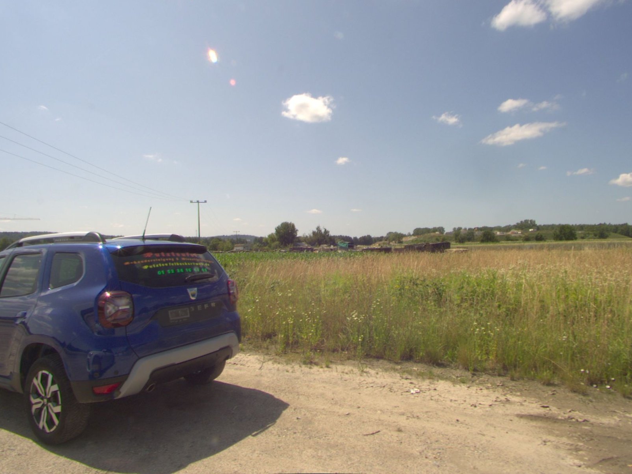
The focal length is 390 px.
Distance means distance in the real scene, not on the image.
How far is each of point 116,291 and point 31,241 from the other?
174cm

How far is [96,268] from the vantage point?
3102mm

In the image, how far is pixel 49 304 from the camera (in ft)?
10.3

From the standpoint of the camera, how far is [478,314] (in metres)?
5.58

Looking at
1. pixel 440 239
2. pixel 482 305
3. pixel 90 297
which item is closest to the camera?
pixel 90 297

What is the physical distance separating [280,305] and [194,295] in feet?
12.0

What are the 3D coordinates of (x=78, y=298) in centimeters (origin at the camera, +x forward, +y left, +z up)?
(301, 184, -46)

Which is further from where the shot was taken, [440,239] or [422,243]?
[440,239]

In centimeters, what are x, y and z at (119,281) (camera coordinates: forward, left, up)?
(306, 155, -34)

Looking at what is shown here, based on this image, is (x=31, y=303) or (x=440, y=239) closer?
(x=31, y=303)

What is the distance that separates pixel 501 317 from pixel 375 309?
1936 mm

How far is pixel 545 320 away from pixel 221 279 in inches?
167

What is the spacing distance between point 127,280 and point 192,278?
572 mm

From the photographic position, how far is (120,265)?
3.17 meters

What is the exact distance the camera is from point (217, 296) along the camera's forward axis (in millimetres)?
3733

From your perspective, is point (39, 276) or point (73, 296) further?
point (39, 276)

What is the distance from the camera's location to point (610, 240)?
56273 millimetres

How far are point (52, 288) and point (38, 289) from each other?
0.32 ft

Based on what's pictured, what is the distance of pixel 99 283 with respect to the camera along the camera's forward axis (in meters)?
3.05

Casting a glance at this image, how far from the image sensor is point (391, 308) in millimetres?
6083

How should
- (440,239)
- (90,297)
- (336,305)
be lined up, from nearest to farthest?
(90,297), (336,305), (440,239)

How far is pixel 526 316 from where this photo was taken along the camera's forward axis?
539cm

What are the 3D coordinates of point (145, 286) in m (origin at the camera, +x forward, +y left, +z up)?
(3.21, 1.41, -0.40)
